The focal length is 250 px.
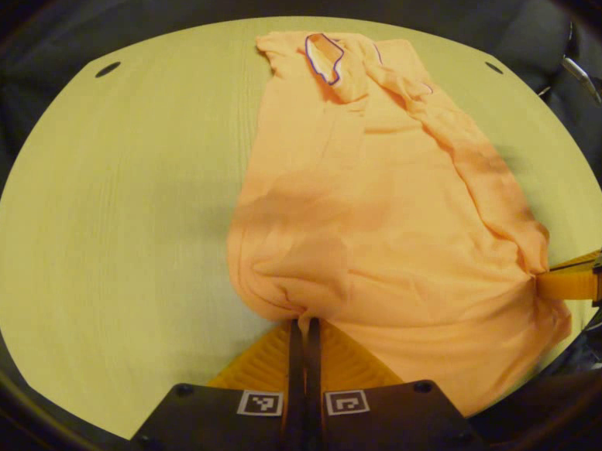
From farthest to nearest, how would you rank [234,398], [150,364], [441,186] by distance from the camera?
1. [441,186]
2. [150,364]
3. [234,398]

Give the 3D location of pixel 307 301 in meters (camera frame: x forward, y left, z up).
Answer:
(0.153, -0.004, -0.056)

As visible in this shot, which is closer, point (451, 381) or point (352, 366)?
point (352, 366)

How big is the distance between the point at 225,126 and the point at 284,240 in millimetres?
141

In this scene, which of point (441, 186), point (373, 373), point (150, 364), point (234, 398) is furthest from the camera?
point (441, 186)

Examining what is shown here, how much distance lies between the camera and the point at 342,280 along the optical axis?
0.158 metres

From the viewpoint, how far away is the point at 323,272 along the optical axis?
15.9 centimetres

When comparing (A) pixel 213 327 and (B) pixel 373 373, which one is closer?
(B) pixel 373 373

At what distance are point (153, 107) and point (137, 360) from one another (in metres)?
0.299

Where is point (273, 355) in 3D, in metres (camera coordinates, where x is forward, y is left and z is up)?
(0.105, 0.013, -0.072)

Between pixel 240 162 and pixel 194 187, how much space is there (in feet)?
0.149

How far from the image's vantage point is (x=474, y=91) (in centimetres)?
27.8

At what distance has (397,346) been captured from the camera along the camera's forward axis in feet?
0.494

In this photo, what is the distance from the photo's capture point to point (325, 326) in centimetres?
13.7

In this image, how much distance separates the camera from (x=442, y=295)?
16.1 centimetres

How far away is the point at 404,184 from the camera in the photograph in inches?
7.69

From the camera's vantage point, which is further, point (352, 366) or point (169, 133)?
point (169, 133)

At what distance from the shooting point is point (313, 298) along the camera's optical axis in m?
0.154

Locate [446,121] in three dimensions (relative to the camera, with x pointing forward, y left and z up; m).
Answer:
(0.227, -0.168, 0.135)

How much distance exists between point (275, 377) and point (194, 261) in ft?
0.370

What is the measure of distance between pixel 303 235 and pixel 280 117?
0.439 feet

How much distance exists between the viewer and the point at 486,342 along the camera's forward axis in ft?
0.499

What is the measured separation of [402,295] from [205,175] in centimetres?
18.7
